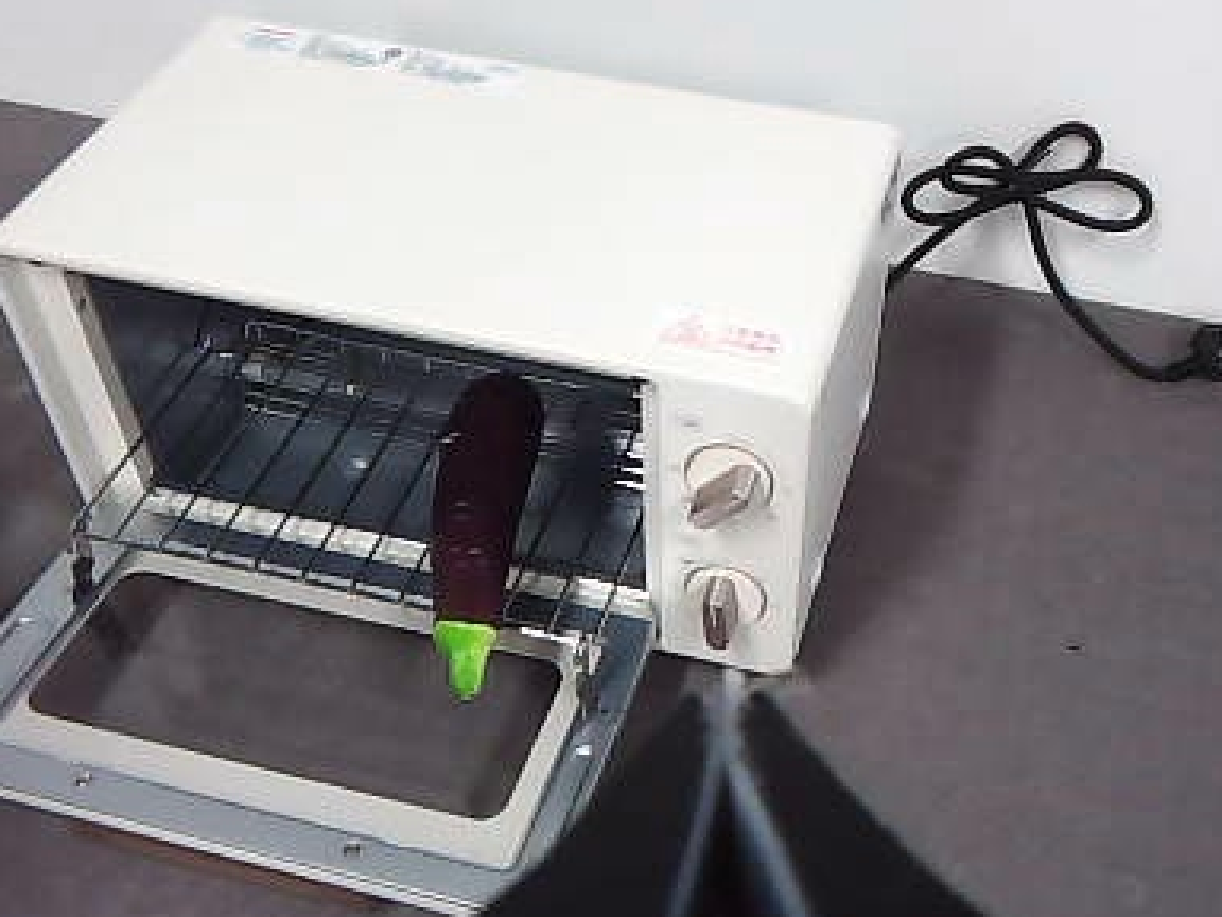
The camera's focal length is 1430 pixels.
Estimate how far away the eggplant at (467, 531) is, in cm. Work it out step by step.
Physical span ≈ 3.7 cm
Opposite edges: (431, 523), (515, 542)
Span in the image = √((515 - 431)² + (542 - 523)²) = 86 px
Distance from the camera = focal length × physical span / span in the image = 1430 × 3.7 / 86 = 61.5 cm
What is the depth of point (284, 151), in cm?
66.1
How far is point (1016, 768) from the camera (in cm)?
67.8
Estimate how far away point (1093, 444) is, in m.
0.842
